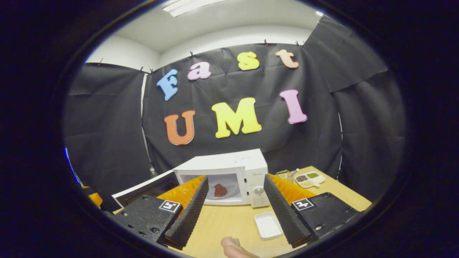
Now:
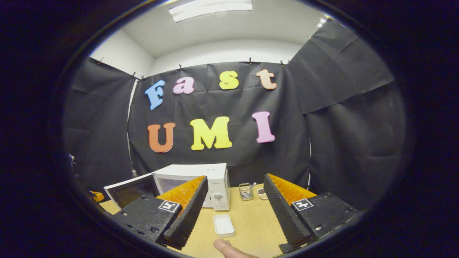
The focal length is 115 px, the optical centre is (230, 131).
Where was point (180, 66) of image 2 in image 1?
[191, 53]
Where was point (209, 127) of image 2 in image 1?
[234, 111]
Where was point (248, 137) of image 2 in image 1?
[278, 117]
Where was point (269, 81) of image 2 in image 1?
[290, 60]
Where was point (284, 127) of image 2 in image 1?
[313, 106]
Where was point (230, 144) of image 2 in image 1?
[259, 128]
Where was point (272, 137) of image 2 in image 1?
[304, 117]
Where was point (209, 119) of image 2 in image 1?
[232, 102]
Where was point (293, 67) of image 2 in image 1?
[310, 47]
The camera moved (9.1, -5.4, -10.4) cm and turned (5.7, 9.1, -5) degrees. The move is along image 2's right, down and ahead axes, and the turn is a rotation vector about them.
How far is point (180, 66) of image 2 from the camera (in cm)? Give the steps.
Same point in image 1: (191, 53)
Lens distortion: too large to triangulate
Depth ~ 104.3 cm
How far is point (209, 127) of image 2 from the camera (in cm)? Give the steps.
Same point in image 1: (234, 111)
Lens distortion: small
With the camera's turn undone = (234, 111) rotated by (-5.7, -9.1, 5) degrees = (217, 122)
Disparity in x = 217 - 209 = 8 px, too small to triangulate
Depth ~ 101.3 cm
